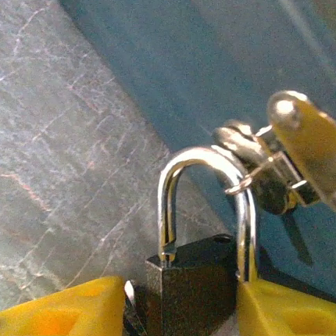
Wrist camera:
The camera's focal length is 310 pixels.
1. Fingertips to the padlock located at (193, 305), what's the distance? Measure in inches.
0.4 inches
